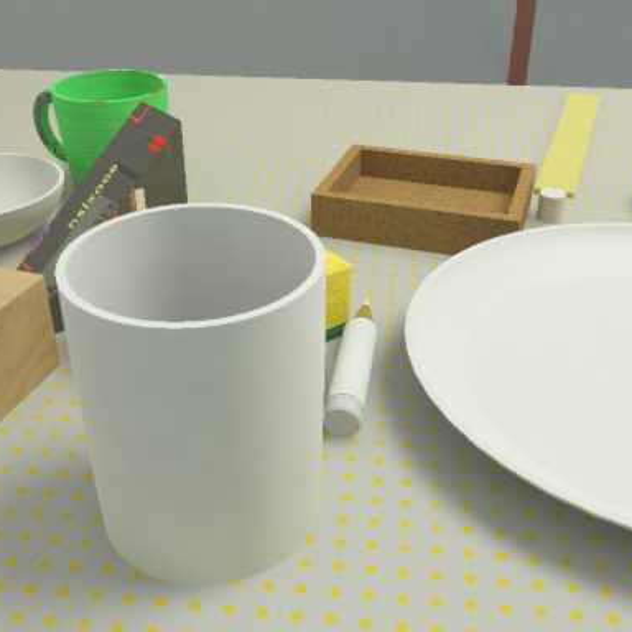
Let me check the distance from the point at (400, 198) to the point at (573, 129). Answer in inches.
8
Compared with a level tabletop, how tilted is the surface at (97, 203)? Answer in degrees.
42
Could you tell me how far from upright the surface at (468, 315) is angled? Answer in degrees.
61
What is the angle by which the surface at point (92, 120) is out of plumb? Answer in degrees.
4
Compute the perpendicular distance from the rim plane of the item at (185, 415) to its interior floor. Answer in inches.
4
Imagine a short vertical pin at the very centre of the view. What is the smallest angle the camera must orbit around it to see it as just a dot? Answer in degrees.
59
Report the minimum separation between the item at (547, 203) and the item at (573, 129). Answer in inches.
1
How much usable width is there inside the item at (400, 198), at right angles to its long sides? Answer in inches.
3
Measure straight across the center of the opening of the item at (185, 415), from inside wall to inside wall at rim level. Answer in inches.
3
